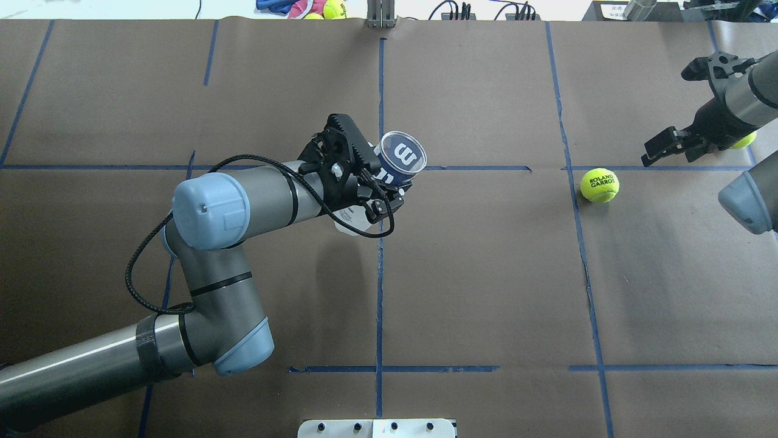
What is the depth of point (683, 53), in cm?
100.9
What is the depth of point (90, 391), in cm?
47.1
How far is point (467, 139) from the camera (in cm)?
92.7
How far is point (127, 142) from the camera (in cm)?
91.4
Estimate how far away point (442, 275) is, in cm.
81.9
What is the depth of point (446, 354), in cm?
76.5
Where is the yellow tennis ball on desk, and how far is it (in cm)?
(332, 9), 111.6 cm
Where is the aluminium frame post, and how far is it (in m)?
(381, 13), 0.992 m
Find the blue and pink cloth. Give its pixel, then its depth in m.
(295, 8), 1.168 m
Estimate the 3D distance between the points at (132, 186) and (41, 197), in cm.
17.9
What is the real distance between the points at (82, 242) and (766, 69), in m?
1.151
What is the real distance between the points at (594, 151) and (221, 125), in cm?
81.2
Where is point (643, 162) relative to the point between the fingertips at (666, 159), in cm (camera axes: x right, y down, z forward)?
-5.3, 0.7, -2.0
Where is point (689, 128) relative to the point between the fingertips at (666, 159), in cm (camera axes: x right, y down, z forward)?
-2.9, -3.5, -10.1
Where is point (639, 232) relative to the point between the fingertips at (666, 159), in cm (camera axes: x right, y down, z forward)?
-0.6, 13.6, 7.6
